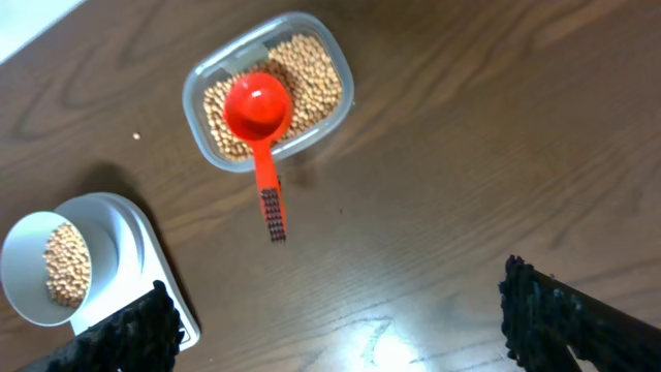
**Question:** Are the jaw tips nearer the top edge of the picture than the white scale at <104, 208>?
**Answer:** No.

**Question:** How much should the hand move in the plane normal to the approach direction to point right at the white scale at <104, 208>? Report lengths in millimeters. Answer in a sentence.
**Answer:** To center the white scale at <104, 208> on the tool axis, the gripper moves 259 mm left and 114 mm down.

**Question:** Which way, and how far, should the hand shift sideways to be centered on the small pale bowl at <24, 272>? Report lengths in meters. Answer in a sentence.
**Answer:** Relative to the jaws, the side-to-side position of the small pale bowl at <24, 272> is 0.341 m left.

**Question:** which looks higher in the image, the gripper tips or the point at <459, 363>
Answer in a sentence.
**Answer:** In the image, the gripper tips appear higher than the point at <459, 363>.

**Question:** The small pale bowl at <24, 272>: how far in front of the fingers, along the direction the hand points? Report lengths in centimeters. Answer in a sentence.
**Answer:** Only counting the approach direction, the small pale bowl at <24, 272> is forward of the fingertip plane by 22.3 cm.

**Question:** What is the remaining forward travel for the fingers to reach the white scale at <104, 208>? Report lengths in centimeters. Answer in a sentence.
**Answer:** The approach depth from the fingertips to the white scale at <104, 208> is about 26.5 cm.

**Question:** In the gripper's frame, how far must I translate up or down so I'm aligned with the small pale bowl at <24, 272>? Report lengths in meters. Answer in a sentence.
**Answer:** For the arm to point straight at the small pale bowl at <24, 272>, its up/down shift in gripper coordinates is 0.173 m down.

